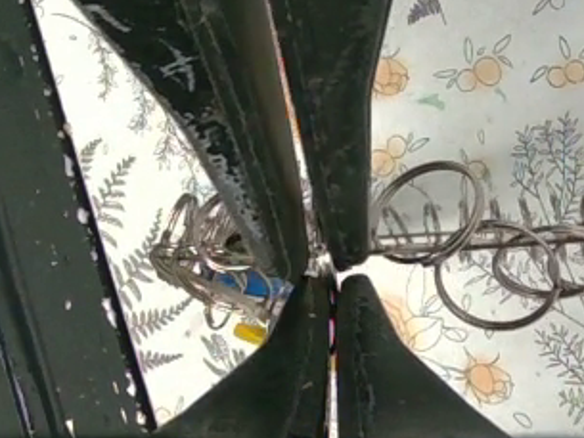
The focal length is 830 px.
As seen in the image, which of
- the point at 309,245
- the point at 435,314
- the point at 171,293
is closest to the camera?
the point at 309,245

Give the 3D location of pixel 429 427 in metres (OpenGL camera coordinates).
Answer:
(0.014, -0.020, -0.081)

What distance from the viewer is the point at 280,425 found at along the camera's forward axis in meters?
0.081

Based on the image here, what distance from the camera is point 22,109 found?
414mm

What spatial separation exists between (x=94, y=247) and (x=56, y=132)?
0.194 feet

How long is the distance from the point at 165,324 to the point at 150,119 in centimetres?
9.7

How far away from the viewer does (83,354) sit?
40.4 centimetres

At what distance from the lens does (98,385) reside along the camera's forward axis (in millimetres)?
402

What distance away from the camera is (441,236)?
351 millimetres

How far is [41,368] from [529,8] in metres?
0.283

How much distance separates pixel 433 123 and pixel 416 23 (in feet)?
0.148

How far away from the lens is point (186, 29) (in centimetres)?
9.9

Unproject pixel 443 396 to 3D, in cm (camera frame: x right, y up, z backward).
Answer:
(1.6, -1.9, -9.0)

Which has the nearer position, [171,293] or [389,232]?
[389,232]

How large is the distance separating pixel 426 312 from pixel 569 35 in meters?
0.134

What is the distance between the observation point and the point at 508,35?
0.351 meters

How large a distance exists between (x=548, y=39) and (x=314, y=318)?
0.878ft

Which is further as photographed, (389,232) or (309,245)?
(389,232)

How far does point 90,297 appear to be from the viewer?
40.3 cm

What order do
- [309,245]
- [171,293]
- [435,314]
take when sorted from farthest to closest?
[171,293] > [435,314] > [309,245]

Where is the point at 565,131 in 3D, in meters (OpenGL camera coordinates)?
(0.117, 0.037, -0.345)

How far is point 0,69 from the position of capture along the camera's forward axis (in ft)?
1.367
